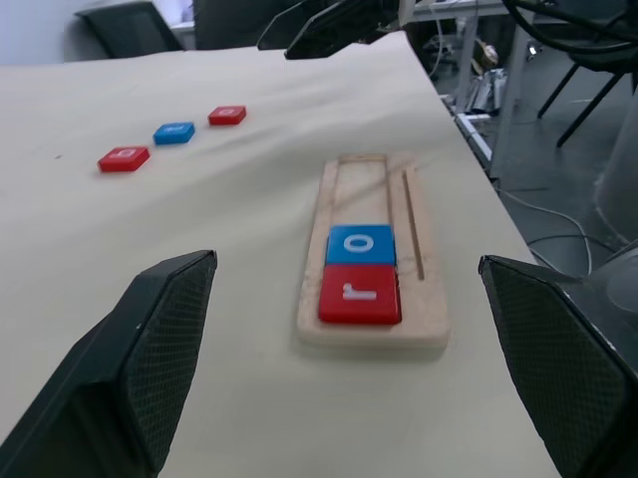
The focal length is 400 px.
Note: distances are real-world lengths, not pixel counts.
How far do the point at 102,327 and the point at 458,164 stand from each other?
0.810 ft

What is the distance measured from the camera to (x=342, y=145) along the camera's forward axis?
299mm

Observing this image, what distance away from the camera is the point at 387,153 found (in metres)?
0.272

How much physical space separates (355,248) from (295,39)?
185 mm

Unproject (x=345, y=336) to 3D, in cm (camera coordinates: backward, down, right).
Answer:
(-15.2, 3.7, 1.0)

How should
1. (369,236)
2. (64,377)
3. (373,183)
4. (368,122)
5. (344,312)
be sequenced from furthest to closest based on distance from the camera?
(368,122) → (373,183) → (369,236) → (344,312) → (64,377)

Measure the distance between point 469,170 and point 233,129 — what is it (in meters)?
0.206

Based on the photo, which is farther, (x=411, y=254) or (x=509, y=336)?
(x=411, y=254)

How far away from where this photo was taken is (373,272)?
0.560 ft

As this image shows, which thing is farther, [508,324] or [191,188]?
[191,188]

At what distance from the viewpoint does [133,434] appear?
0.200ft

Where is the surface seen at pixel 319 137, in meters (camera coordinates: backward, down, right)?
(-0.315, -0.084, 0.000)

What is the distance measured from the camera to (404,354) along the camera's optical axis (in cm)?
14.9

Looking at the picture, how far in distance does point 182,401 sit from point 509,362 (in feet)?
0.236

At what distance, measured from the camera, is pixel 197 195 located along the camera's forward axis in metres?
0.260

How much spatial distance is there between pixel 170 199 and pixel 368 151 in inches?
5.61

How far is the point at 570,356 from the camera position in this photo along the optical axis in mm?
67

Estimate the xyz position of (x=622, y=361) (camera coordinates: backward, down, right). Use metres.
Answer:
(-0.058, 0.018, 0.045)

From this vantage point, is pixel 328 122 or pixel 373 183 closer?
pixel 373 183

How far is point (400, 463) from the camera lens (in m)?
0.115

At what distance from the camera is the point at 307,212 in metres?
0.232

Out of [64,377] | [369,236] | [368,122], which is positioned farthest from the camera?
[368,122]
